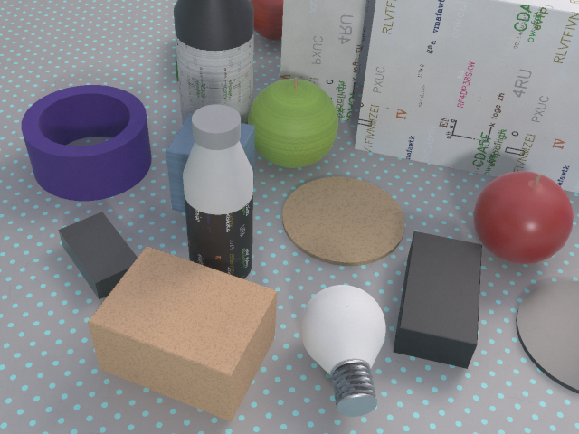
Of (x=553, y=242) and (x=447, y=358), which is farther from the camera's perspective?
(x=553, y=242)

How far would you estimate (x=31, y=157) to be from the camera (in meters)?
0.565

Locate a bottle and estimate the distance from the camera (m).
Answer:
[219, 193], 0.431 m

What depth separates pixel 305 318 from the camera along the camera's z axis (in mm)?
445

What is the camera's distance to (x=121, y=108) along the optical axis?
604 mm

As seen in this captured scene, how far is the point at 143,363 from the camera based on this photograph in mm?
426

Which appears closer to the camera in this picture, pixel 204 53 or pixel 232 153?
pixel 232 153

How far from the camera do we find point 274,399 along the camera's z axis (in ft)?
1.465

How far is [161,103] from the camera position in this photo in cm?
68.0

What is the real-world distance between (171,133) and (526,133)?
0.323 metres

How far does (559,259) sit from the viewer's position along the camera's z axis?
0.550 meters

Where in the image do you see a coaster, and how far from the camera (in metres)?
(343, 221), 0.565 metres

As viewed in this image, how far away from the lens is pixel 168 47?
29.85 inches

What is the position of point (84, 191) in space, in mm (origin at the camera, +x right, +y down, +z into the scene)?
(-171, -22, 566)

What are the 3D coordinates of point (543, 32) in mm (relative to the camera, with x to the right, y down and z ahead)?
(195, -142, 520)

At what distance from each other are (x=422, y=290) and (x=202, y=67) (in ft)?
0.831

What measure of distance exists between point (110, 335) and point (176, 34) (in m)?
0.262

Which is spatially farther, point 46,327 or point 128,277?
point 46,327

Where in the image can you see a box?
(185,331)

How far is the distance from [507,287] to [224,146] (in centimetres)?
25.6
